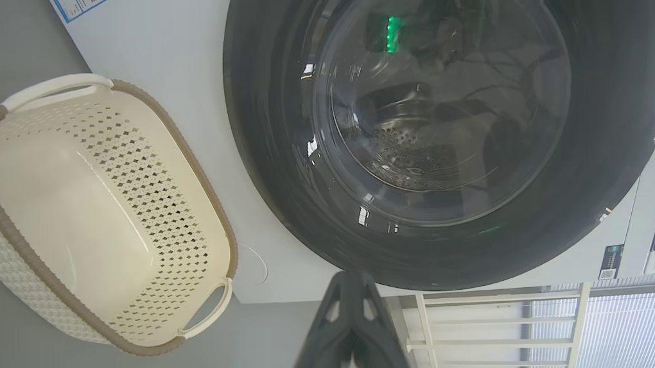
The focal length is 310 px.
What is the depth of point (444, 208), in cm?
43.6
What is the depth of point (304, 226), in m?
0.419
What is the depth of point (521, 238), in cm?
39.0
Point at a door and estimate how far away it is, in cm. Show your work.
Location: (592, 159)
Edges: (237, 145), (654, 145)
Apparent size = 654 − 237 = 417 px
Physical size ≈ 44.9 cm
Distance from the camera = focal length × physical size / apparent size = 310 × 44.9 / 417 = 33.4 cm
